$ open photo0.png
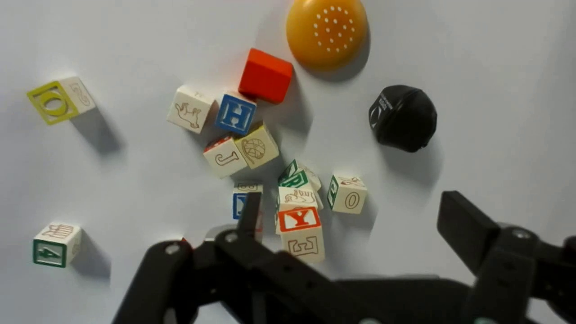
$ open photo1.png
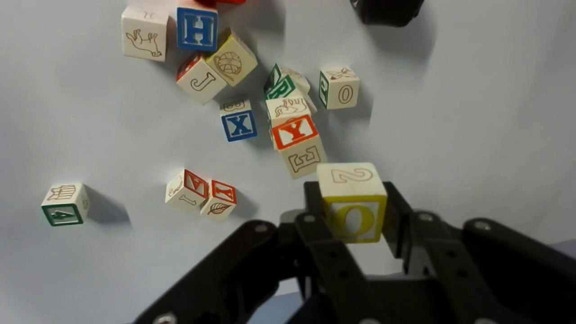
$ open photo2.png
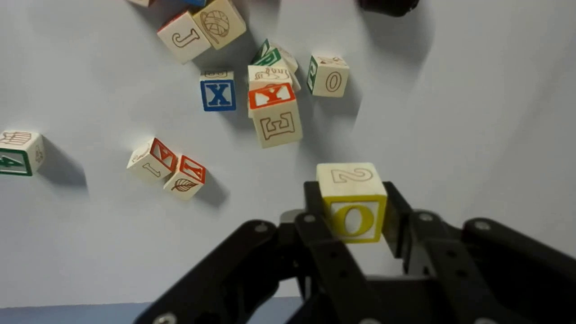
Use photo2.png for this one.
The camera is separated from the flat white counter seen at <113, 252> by 427 mm.
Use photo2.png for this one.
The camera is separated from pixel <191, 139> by 344 mm.
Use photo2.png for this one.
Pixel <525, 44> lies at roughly 331 mm from the camera.
